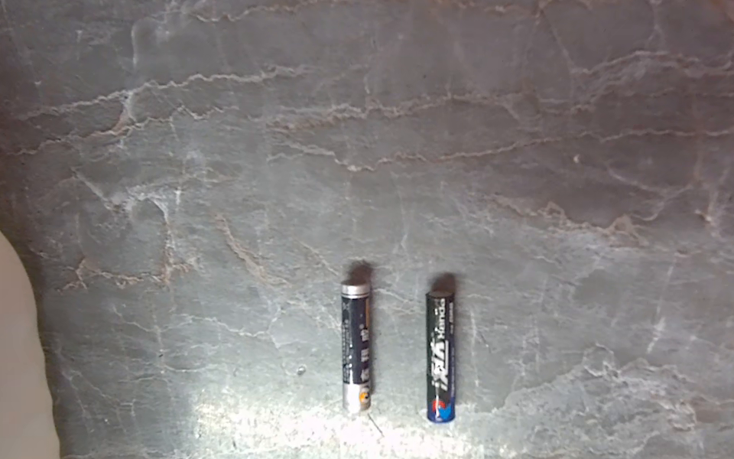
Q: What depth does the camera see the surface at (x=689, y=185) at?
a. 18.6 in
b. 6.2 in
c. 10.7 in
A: b.
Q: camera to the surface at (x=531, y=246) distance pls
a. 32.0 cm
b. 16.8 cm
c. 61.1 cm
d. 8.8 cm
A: b.
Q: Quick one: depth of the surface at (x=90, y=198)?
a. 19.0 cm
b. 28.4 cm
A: a.
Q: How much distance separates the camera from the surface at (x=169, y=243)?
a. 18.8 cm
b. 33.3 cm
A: a.
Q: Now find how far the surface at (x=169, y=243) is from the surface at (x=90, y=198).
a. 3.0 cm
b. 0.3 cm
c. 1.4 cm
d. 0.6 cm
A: a.
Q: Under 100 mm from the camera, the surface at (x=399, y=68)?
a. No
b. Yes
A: a.
